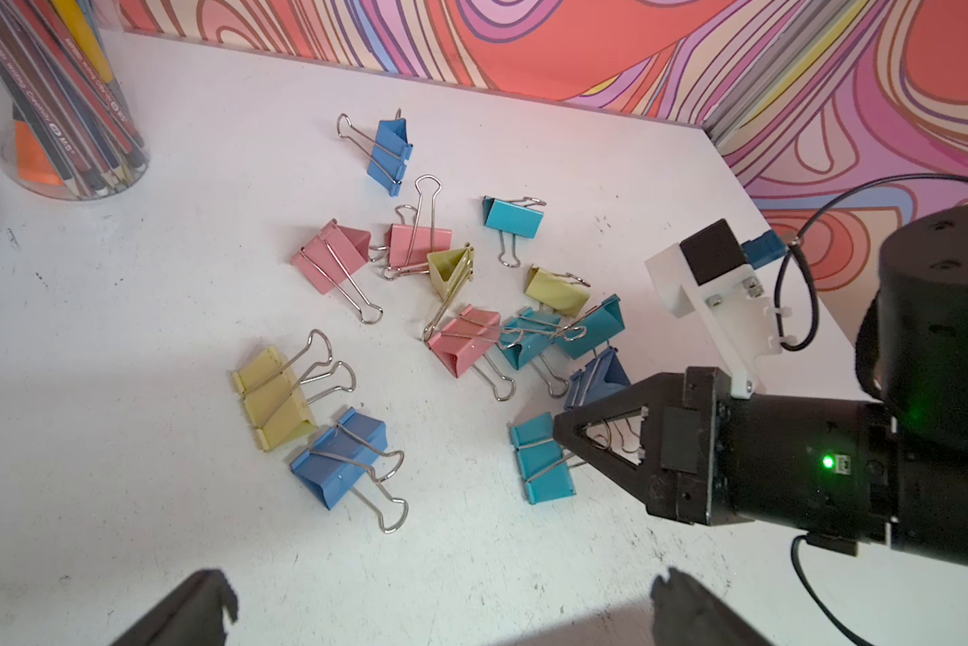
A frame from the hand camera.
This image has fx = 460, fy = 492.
(1) Should the TCP slide left or right to align with the yellow clip near x=272, y=400?
Solution: left
(2) With 3in more along my pointing direction, would I still be short of the blue clip near x=340, y=457? Return a boolean.
Solution: True
(3) The blue clip near x=340, y=457 right of the gripper? Return a boolean.
Solution: False
(4) How far ahead, along the approach direction, is the yellow clip near x=272, y=400 from the gripper fingers (inches)? Leave out the unit.
Solution: 6.4
